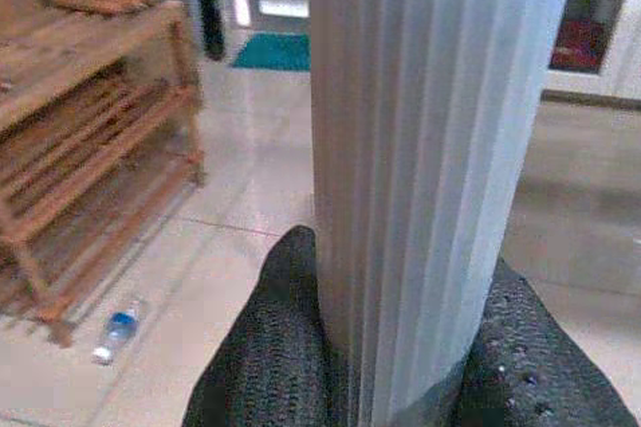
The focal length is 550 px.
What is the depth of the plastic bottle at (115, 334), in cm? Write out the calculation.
True size ≈ 14.1 cm
Endpoints: (96, 361), (141, 299)
Size in the image = √((141 − 96)² + (361 − 299)²) = 77 px
Depth = focal length × true size / size in the image = 550 × 14.1 / 77 = 100.7 cm
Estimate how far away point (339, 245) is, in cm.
6.1
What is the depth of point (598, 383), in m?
0.065
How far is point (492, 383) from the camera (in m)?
0.063
